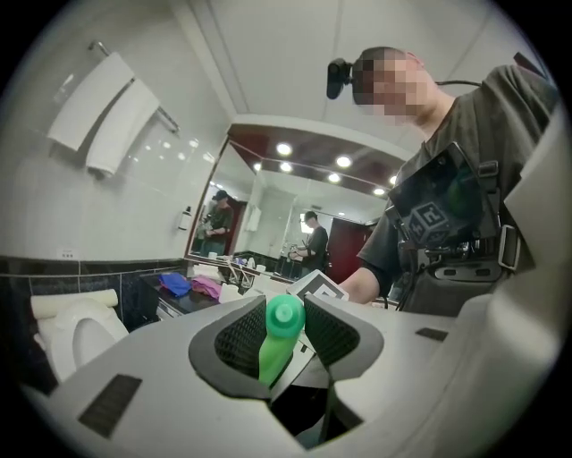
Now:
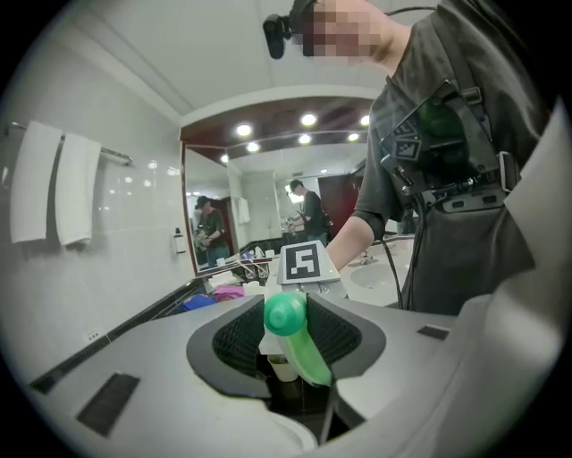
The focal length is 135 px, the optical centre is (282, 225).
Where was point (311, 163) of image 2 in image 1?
[332, 202]
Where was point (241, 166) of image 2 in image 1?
[269, 180]
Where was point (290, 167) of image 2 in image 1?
[311, 198]
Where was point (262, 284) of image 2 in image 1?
[240, 292]
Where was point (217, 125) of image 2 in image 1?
[263, 135]
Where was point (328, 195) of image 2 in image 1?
[337, 237]
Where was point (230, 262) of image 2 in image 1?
[220, 259]
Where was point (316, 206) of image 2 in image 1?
[322, 243]
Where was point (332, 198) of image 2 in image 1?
[339, 241]
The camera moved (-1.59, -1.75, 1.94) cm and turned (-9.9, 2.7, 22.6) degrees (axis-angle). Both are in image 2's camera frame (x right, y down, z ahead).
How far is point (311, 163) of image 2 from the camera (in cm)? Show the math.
In image 1: (332, 202)
Lens distortion: small
With the camera's turn undone = (332, 202) rotated by (9.9, -2.7, -22.6) degrees = (310, 161)
Disparity in y = 161 − 163 = -2 px, too small to triangulate
Estimated depth ≈ 216.7 cm
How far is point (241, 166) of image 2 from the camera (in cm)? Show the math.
In image 1: (269, 180)
Lens distortion: small
With the camera's turn undone = (269, 180) rotated by (9.9, -2.7, -22.6) degrees = (239, 163)
Disparity in y = 163 − 166 = -3 px, too small to triangulate
Estimated depth ≈ 209.3 cm
